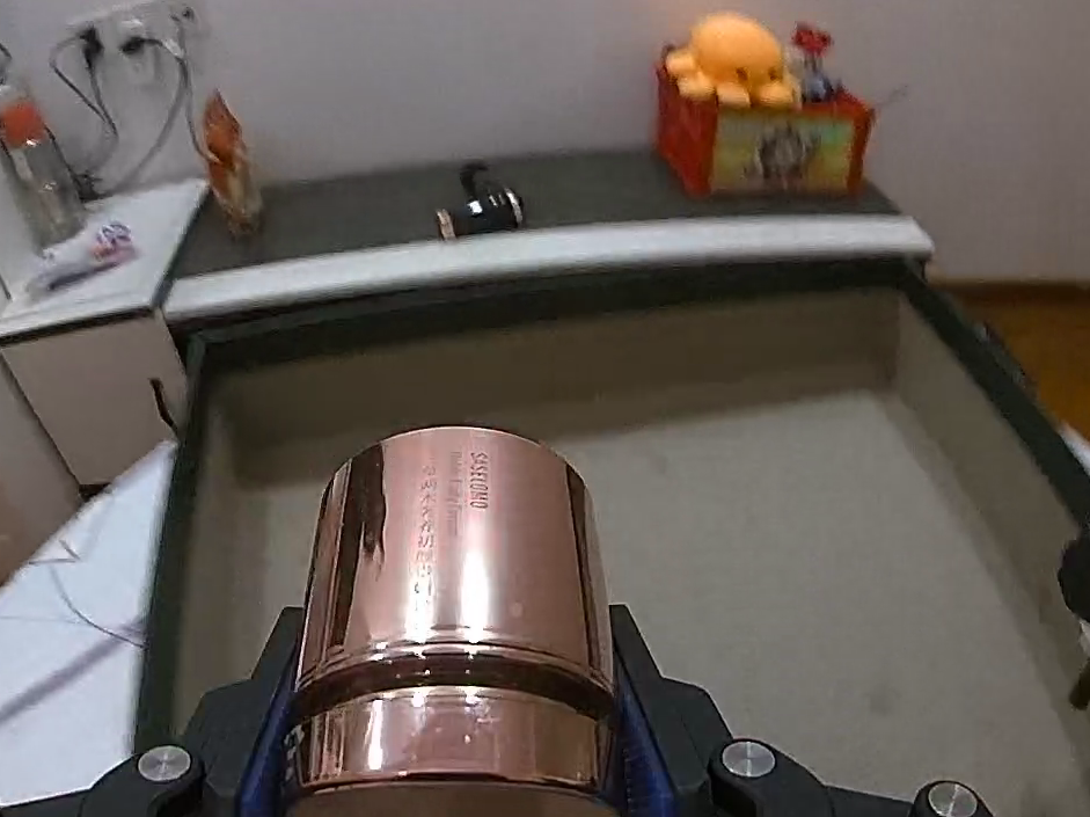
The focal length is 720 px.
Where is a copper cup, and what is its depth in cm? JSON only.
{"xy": [454, 663], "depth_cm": 7.3}
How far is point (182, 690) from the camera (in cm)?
17.0
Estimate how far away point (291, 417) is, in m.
0.259
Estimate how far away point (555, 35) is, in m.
1.030
